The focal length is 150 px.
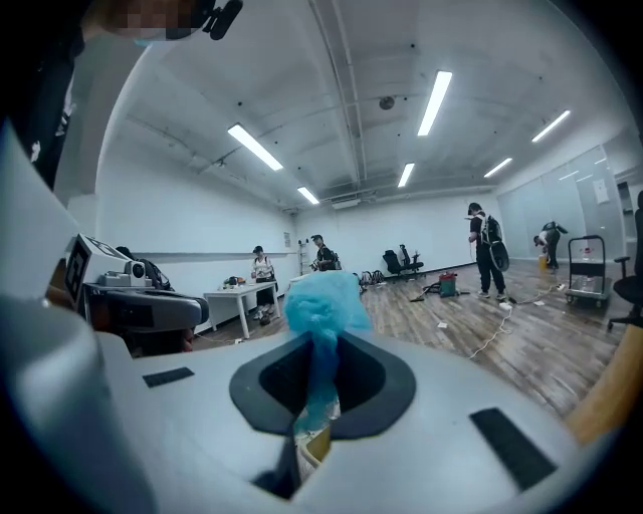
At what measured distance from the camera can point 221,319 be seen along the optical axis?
8.410 feet

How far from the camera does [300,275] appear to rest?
6.18 m

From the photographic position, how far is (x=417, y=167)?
4199 mm

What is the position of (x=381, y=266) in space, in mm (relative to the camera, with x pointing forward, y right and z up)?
(5301, 1984, -544)

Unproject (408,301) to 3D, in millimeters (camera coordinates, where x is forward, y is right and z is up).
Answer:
(2741, 1637, -1005)

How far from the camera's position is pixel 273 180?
3729 mm

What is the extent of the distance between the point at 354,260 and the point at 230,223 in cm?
416.3

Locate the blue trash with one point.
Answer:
(319, 305)

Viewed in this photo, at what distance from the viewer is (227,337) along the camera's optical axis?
6.793 ft

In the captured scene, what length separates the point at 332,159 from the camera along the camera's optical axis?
11.275 feet

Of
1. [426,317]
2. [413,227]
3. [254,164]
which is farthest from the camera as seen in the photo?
[413,227]

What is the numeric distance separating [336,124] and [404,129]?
1694 millimetres

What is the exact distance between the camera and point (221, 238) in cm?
286.3

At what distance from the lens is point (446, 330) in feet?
4.72

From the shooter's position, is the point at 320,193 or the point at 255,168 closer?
the point at 255,168

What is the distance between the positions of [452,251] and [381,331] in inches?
188.39

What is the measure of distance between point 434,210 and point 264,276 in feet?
19.24

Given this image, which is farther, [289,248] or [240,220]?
[289,248]
